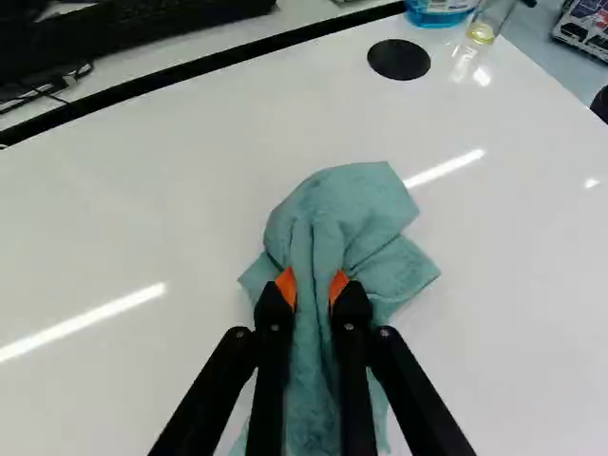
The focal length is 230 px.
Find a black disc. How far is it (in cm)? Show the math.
Position in the image: (397, 59)
Endpoints: (368, 59), (429, 59)
Size in pixels = 429 − 368 = 61 px
Physical size ≈ 9.0 cm
Depth = focal length × physical size ÷ size in pixels = 230 × 9.0 ÷ 61 = 33.9 cm
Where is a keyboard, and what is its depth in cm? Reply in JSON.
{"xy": [106, 28], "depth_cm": 30.7}
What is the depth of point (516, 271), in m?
0.216
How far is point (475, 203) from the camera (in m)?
0.242
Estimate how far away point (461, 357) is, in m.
0.190
